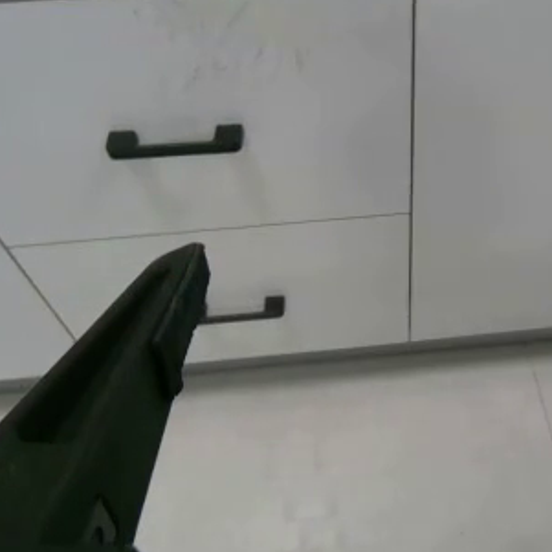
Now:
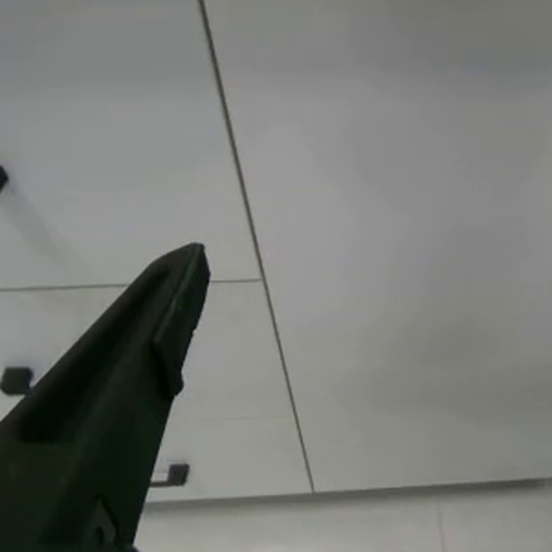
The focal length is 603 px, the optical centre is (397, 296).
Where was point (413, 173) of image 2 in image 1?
out of view
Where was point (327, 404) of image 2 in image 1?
[446, 197]
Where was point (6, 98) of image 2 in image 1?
out of view
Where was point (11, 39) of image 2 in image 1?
out of view
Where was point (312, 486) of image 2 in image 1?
[409, 336]
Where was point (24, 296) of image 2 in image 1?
[150, 22]
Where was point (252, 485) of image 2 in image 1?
[347, 333]
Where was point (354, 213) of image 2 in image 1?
out of view
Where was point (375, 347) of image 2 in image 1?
[511, 101]
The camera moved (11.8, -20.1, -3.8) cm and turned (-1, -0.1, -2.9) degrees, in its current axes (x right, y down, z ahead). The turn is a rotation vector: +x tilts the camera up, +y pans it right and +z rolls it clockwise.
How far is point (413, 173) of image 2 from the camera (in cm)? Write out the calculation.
Match in image 1: out of view, so can't triangulate
Depth ≈ 36.5 cm
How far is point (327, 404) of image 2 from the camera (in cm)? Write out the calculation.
Match in image 1: (446, 197)
Lens distortion: small
With the camera's turn undone = (446, 197) rotated by (1, 0.1, 2.9) degrees = (452, 189)
Parallax in y = 189 - 404 = -215 px
Pixels from centre = 189 - 296 = -107 px
Depth = (focal length * move down - pixels from centre * move ahead) / parallax = (603 * (-20.1) - (-107) * (-3.8)) / (-215) = (-12120.3 - 406.6) / (-215) = -12526.9 / (-215) = 58.3 cm
